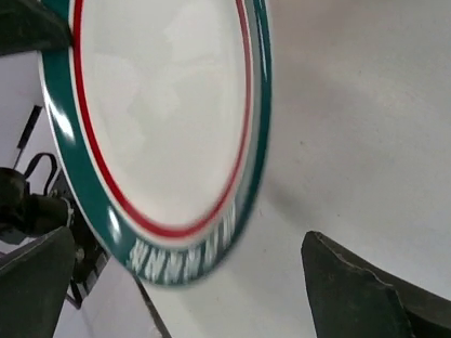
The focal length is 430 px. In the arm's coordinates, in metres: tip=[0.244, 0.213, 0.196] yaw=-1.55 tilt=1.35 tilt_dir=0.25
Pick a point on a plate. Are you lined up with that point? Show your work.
Plate: at (158, 94)
Spot straight below the gripper: (228, 247)
Offset right in the picture ≈ -0.035 m
Offset up in the picture ≈ 0.081 m
Picture right, in the arm's axes = (cos(yaw), sin(yaw)) = (cos(-1.55), sin(-1.55)) = (0.021, -1.000)
Picture up, in the arm's axes = (-sin(yaw), cos(yaw)) = (1.000, 0.021)
Move = offset right × picture right + offset up × picture up = -0.035 × (0.021, -1.000) + 0.081 × (1.000, 0.021) = (0.080, 0.037) m
Target = tip + move = (0.244, 0.213) + (0.080, 0.037) = (0.324, 0.250) m
Length of the move = √(0.080² + 0.037²) = 0.088 m
Lined up (within 0.02 m)? 0.088 ≥ 0.02, so no
